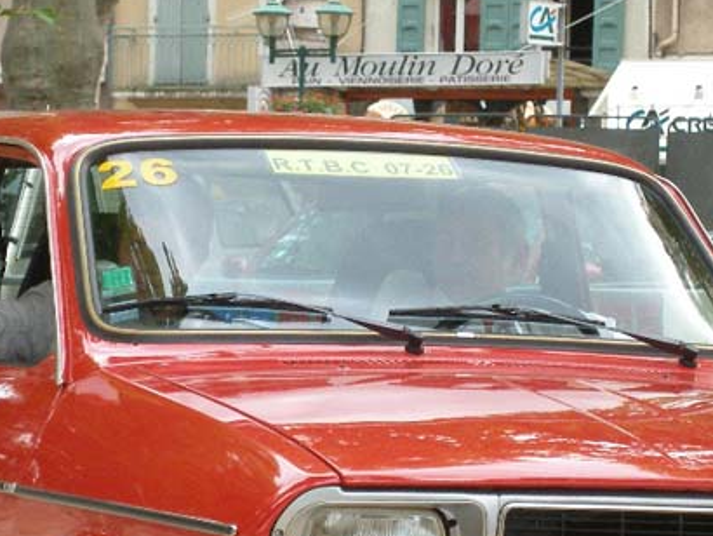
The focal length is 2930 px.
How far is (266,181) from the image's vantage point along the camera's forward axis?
21.5 ft

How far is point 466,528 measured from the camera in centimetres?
509

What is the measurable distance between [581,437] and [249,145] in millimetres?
1581

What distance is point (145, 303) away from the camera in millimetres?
6249

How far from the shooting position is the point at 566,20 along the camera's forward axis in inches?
1823

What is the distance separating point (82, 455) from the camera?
5.77 m

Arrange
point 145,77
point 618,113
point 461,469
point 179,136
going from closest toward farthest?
point 461,469 → point 179,136 → point 618,113 → point 145,77

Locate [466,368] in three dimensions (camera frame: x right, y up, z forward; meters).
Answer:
(0.23, -0.21, 6.15)

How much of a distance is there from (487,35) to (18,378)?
1622 inches

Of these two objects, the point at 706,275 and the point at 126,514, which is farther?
the point at 706,275

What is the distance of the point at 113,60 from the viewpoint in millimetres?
51888

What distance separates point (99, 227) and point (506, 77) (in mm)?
36566

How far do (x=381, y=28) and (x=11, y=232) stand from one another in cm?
4183

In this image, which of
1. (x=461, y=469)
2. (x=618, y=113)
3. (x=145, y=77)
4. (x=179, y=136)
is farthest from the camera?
(x=145, y=77)

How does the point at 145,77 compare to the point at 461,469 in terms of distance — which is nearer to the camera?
the point at 461,469

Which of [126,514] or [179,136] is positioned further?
[179,136]

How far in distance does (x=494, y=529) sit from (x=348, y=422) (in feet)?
1.38

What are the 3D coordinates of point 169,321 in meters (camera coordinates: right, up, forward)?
(-0.40, -0.11, 6.22)

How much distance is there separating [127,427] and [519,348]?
3.54 feet

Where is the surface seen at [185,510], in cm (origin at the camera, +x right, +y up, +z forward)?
(-31, -44, 524)

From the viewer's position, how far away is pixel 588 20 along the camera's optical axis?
152 feet

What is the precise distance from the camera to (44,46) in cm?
1637

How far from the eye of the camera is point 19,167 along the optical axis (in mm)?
6850
